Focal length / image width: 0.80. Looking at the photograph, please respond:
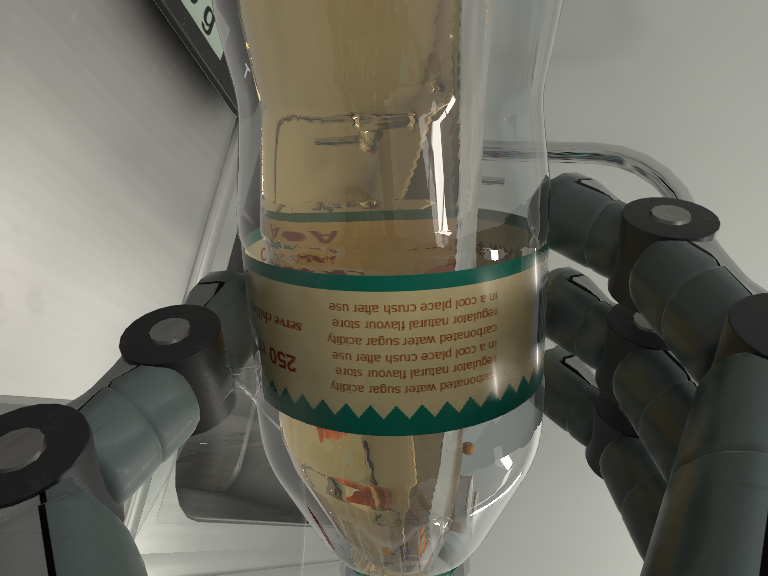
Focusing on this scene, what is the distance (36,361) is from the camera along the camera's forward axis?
0.282m

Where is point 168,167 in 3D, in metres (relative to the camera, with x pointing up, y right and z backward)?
(0.071, -0.127, -0.365)

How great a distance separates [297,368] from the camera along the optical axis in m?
0.100

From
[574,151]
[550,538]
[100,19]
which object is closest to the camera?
[100,19]

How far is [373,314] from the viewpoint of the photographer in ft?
0.300

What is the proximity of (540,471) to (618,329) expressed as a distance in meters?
1.954

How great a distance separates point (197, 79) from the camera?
1.268ft

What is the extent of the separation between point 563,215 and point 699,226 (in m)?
0.020

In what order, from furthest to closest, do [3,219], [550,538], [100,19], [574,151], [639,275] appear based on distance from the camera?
1. [550,538]
2. [574,151]
3. [100,19]
4. [3,219]
5. [639,275]

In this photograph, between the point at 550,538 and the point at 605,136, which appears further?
the point at 550,538

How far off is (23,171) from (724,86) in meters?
0.647

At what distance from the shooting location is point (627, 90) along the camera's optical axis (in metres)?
0.668

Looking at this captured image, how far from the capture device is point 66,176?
0.290 metres

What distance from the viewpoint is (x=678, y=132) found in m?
0.719

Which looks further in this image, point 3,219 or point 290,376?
point 3,219

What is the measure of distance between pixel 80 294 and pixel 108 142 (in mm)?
78

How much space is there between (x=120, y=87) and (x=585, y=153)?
0.488 metres

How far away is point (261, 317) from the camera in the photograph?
4.09 inches

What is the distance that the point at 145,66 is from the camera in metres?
0.338

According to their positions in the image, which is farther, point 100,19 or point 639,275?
point 100,19

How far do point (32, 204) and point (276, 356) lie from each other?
223 mm

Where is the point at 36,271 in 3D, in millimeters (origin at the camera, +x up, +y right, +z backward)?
(7, -156, -278)

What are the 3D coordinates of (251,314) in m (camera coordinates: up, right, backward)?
(-0.005, -0.023, -0.109)
